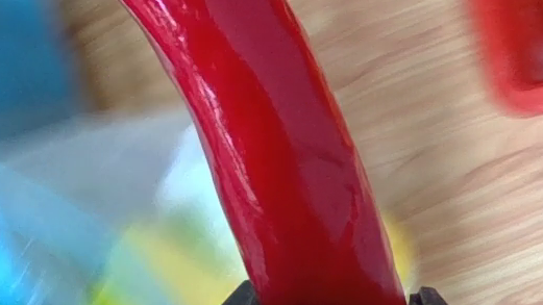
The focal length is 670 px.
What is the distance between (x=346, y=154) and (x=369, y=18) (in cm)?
34.8

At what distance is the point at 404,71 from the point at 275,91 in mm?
346

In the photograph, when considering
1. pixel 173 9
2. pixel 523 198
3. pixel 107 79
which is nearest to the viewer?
pixel 173 9

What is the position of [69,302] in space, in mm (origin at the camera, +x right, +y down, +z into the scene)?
(-91, 69, 310)

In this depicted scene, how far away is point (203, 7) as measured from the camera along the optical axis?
10.4 centimetres

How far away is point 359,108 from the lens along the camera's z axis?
45.3 cm

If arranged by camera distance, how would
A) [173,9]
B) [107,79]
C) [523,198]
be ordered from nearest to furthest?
[173,9] → [523,198] → [107,79]

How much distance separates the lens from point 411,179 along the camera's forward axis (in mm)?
441

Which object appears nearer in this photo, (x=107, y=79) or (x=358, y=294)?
(x=358, y=294)

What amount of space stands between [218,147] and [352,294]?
37 mm

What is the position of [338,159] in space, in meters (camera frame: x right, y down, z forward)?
(0.012, 0.001, 0.115)

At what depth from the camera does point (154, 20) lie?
106 mm

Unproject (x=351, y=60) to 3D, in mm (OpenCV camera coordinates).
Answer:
(55, -60, 454)

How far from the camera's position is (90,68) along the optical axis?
20.94 inches

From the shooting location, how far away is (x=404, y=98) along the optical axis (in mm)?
441

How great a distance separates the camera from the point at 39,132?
436 millimetres

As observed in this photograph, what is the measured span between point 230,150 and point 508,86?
265 mm

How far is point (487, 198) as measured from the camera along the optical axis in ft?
1.387

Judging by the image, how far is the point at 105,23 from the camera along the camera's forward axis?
0.525m

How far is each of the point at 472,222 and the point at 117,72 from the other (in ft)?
0.928

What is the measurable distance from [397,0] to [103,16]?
0.728ft

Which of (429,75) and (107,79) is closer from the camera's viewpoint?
(429,75)
